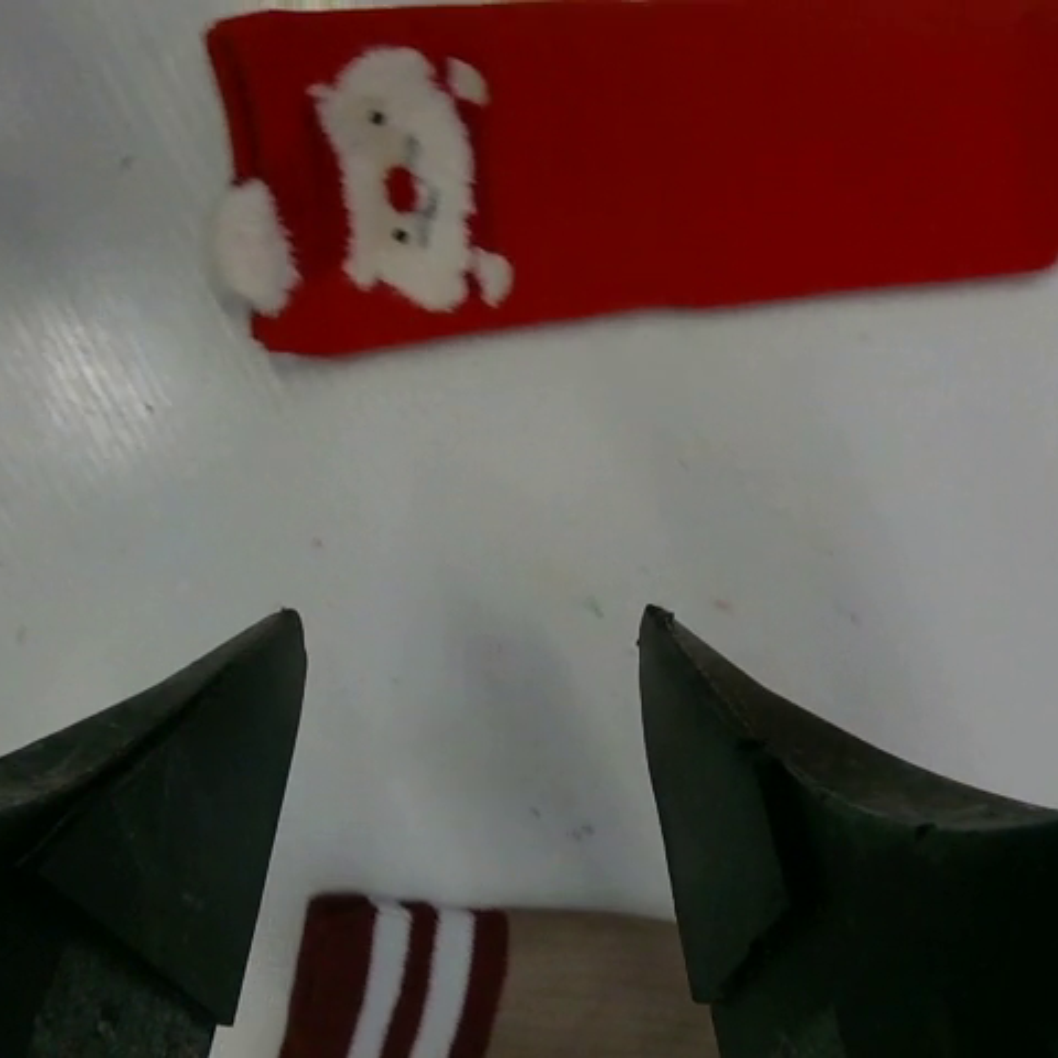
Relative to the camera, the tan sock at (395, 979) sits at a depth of 25 cm.
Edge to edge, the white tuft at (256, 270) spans 2 cm.
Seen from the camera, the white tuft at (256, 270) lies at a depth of 21 cm.
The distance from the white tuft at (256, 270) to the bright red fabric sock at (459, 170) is 6 cm.
